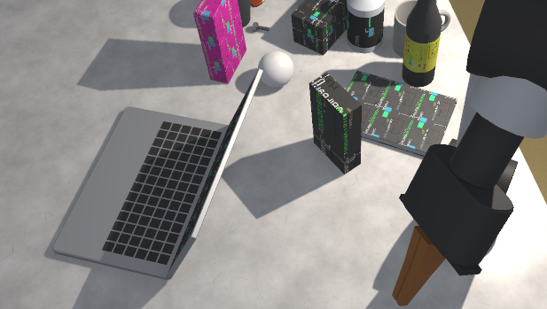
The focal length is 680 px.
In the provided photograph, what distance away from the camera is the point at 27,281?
1100mm

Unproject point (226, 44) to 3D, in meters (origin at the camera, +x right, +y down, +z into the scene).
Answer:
(-0.084, -0.198, 1.236)

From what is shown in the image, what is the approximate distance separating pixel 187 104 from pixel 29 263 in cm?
38.7

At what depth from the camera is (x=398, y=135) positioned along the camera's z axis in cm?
117.2

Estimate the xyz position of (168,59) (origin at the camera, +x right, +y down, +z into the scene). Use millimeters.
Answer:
(-205, -184, 1343)

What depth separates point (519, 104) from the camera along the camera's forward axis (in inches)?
19.46

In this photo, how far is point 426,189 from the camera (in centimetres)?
58.2

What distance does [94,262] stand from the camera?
110.3cm

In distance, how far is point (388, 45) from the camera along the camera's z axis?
1.312 meters

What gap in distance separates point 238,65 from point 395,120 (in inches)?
12.92

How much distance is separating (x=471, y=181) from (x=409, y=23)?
65.1 centimetres

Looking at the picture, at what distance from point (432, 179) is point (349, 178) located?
57.4 cm

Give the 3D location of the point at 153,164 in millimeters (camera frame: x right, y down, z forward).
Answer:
(-206, 17, 1190)

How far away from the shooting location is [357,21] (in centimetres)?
124.3

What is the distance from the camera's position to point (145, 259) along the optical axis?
108.7 centimetres

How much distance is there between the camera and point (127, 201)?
1.152 meters
